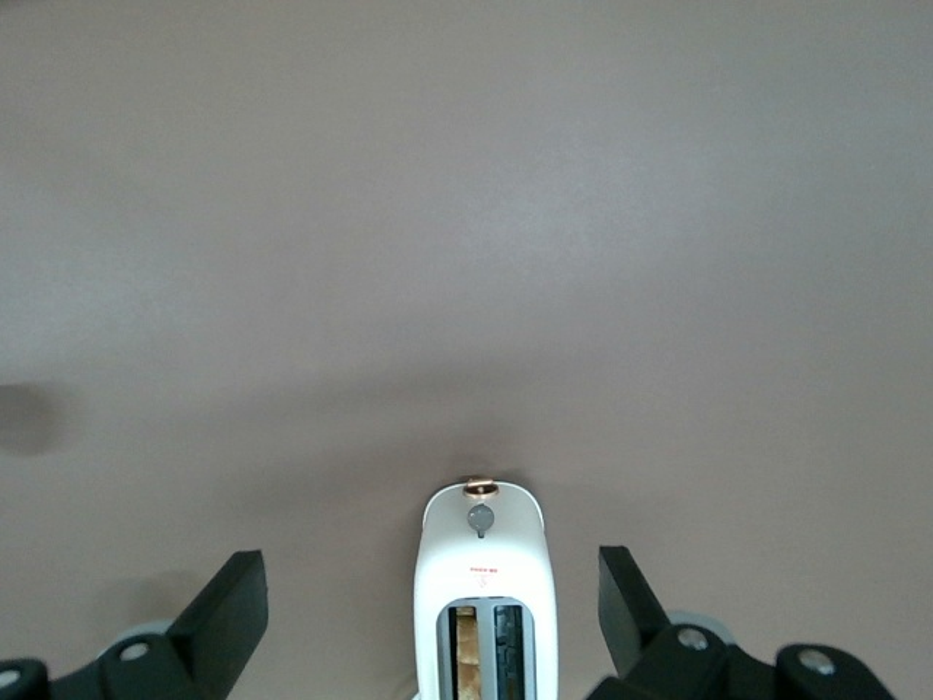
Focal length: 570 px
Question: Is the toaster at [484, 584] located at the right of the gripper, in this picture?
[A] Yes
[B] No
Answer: [A] Yes

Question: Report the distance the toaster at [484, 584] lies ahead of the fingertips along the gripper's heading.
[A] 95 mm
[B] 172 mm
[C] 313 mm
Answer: [C] 313 mm

